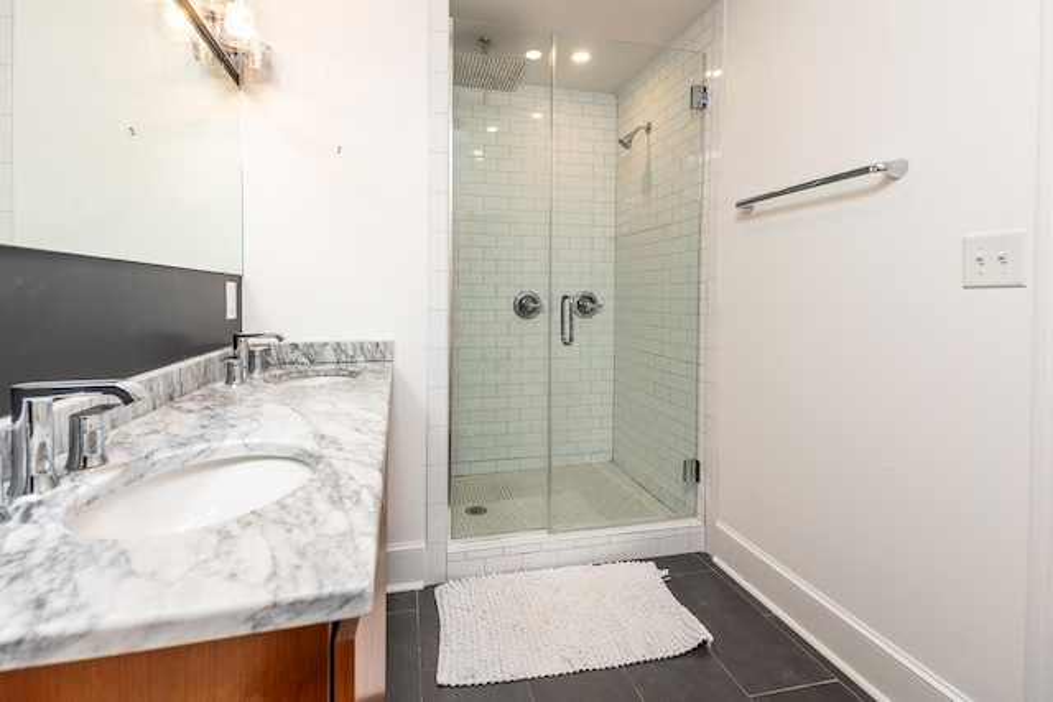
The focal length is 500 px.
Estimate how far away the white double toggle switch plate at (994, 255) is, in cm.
110.2
